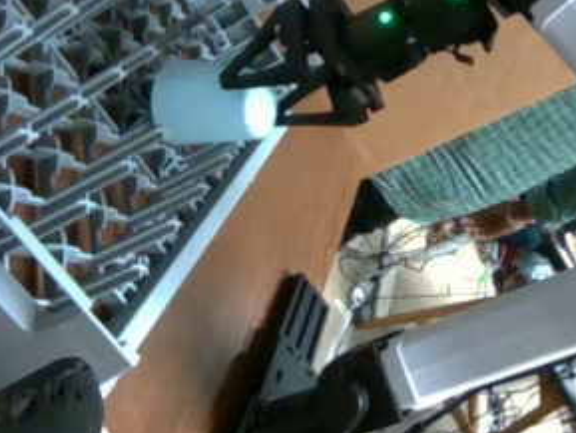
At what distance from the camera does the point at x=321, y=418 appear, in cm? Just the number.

54.1

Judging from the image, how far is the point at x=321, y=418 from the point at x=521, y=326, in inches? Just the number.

7.1

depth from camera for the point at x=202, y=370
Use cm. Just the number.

58.8

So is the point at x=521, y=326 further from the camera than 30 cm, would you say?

yes

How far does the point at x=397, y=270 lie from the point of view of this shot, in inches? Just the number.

111.5

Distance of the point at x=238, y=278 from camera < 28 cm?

no

